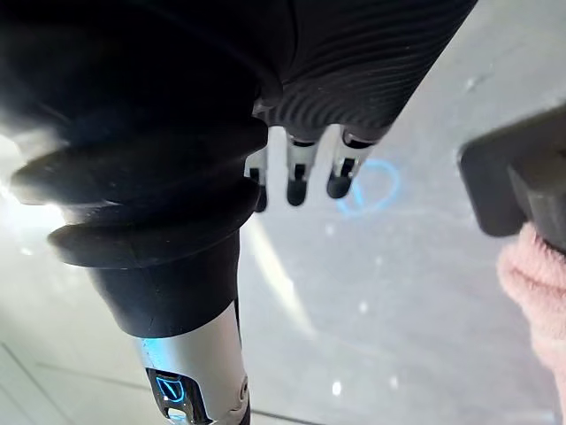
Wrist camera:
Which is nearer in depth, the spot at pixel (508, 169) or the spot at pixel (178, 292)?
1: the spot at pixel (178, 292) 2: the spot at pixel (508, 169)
1

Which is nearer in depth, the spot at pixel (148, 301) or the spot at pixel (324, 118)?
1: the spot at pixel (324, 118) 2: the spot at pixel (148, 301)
2

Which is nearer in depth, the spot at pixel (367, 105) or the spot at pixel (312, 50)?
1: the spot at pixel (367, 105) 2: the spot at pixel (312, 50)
2

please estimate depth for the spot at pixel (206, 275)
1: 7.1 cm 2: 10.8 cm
1

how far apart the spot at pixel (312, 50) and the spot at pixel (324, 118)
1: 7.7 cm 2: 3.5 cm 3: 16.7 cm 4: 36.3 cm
2

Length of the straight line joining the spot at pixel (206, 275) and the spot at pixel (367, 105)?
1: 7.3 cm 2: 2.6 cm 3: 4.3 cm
1

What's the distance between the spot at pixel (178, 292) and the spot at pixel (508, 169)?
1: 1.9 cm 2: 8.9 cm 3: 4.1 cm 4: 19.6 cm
4

